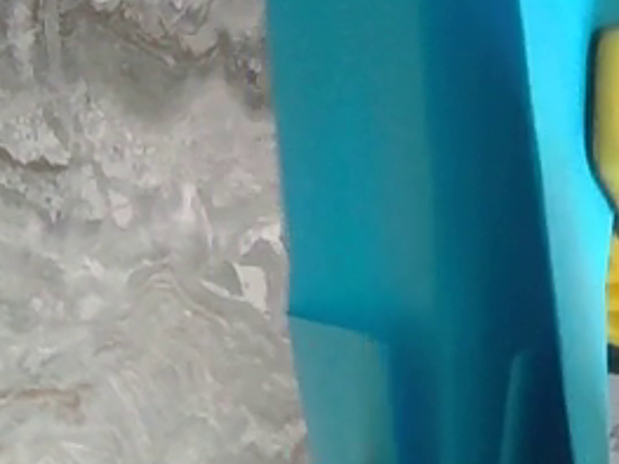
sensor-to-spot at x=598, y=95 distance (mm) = 95
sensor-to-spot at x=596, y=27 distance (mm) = 96
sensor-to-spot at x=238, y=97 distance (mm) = 444
